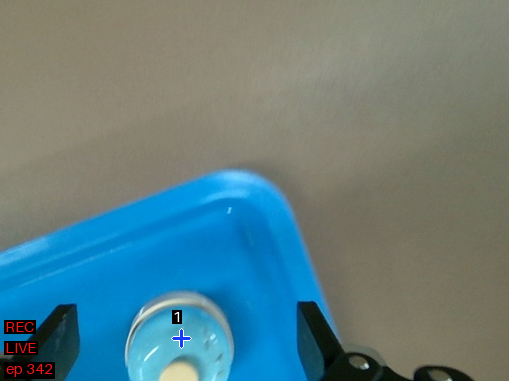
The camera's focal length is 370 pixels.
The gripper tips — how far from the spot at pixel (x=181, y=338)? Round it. 4 centimeters
